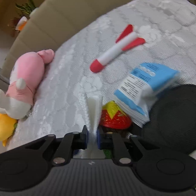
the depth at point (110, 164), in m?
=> Around 0.053 m.
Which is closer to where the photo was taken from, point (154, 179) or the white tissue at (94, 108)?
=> Closer: point (154, 179)
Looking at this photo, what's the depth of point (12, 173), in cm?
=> It's roughly 3.3 cm from the lens.
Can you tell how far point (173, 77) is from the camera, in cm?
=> Estimated at 14.3 cm.
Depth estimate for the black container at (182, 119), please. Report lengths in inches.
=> It's roughly 4.9 in from the lens.
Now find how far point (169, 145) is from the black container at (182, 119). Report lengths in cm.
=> 4.1 cm or so.
